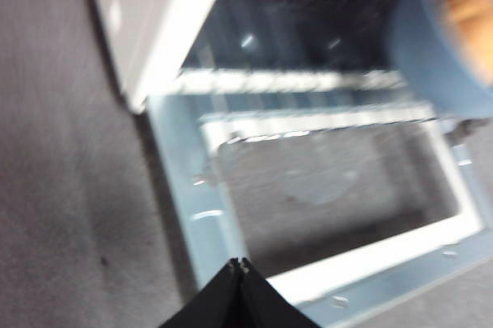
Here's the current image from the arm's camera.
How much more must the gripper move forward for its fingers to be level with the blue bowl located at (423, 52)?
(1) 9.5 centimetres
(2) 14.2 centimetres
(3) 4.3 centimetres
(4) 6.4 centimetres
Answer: 2
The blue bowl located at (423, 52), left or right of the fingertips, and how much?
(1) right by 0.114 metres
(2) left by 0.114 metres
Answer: 1
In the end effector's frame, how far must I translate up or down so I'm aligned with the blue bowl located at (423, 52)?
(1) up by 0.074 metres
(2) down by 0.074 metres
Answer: 1
